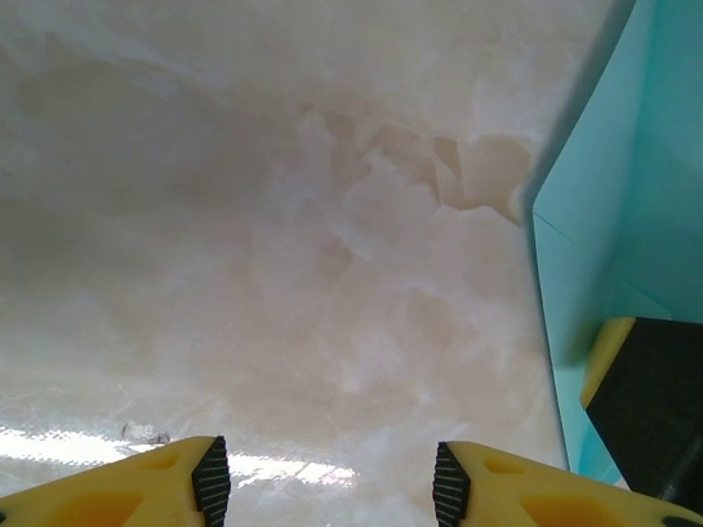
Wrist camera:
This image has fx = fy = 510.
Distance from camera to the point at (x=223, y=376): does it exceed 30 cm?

nope

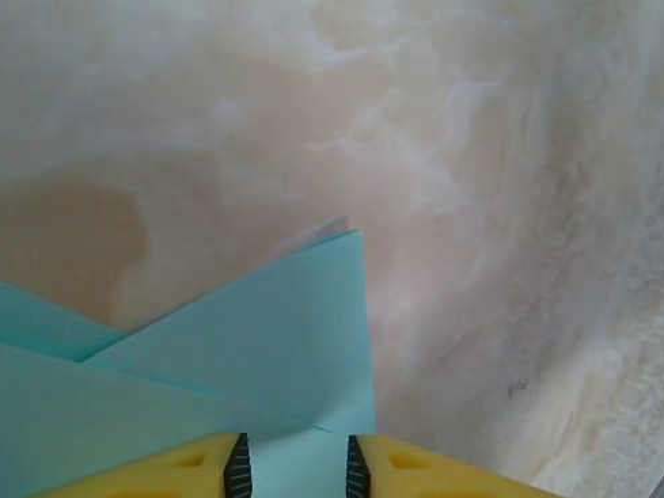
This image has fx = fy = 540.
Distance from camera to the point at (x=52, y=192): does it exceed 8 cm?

nope

